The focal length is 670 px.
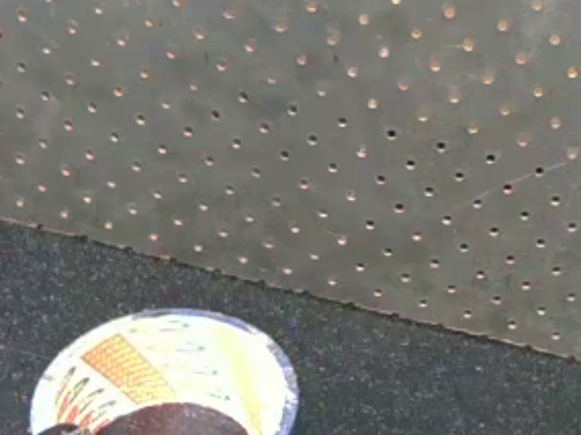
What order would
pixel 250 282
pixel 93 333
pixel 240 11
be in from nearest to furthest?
pixel 93 333 → pixel 240 11 → pixel 250 282

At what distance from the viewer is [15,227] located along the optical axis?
40.6 cm

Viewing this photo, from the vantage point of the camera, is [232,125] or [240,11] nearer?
[240,11]

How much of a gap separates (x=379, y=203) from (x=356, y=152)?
0.030 m

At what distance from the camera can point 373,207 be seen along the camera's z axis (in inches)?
14.03

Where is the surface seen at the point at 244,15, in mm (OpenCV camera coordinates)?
(-21, -98, 335)

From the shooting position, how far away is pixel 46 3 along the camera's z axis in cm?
35.7

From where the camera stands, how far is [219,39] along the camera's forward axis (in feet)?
1.122

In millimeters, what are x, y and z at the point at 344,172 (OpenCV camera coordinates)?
(29, -24, 353)

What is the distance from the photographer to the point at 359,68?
0.330 m

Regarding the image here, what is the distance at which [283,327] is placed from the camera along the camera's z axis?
35.9 cm

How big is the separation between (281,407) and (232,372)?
0.148ft

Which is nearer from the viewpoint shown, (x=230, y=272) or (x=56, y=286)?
(x=56, y=286)

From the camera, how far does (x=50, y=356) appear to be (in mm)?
322

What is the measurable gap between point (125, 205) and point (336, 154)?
12.3cm

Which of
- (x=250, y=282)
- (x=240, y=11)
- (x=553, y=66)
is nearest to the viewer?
(x=553, y=66)

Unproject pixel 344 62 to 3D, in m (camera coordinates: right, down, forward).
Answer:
(0.027, -0.076, 0.331)

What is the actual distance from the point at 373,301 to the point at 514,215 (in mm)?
94

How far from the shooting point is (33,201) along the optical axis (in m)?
0.404

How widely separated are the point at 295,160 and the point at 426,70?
0.272 feet

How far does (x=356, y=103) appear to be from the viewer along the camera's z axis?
337 millimetres

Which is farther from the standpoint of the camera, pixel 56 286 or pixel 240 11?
pixel 56 286

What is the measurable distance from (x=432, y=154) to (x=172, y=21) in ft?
0.473
